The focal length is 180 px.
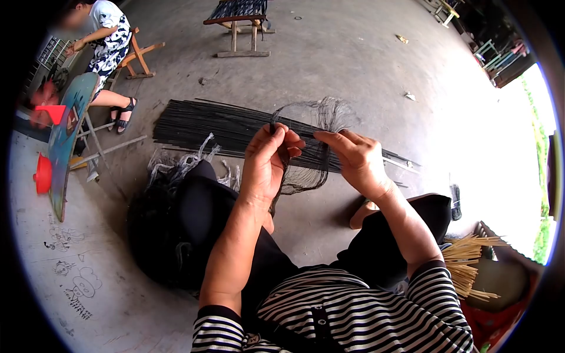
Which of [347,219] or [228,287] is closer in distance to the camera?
[228,287]

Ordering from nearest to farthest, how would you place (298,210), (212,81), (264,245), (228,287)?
(228,287), (264,245), (298,210), (212,81)

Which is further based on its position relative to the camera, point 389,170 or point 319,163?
point 389,170

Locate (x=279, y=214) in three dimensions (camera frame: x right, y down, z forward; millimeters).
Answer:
(-19, 156, 733)

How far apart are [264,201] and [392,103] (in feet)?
3.04

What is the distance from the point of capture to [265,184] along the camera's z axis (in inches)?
10.70

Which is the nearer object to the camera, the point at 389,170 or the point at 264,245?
the point at 264,245

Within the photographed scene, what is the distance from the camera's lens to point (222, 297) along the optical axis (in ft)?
0.81

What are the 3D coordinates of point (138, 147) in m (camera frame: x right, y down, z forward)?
(-0.804, -0.155, 0.756)

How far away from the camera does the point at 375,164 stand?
9.75 inches

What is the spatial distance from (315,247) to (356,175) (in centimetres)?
55.6

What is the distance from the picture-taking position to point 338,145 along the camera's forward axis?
24.2 cm

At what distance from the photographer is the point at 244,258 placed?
0.949ft

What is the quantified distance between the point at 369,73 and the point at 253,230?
1.03m

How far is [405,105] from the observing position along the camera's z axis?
817 mm

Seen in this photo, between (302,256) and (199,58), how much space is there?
1.20m

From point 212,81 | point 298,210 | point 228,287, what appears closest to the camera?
point 228,287

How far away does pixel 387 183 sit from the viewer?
0.836ft

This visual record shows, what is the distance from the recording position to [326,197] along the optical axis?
2.463 ft

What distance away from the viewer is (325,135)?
0.26m

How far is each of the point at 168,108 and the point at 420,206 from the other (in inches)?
43.54

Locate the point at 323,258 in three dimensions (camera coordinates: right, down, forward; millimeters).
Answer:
(166, 352, 705)

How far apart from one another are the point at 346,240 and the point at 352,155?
609mm
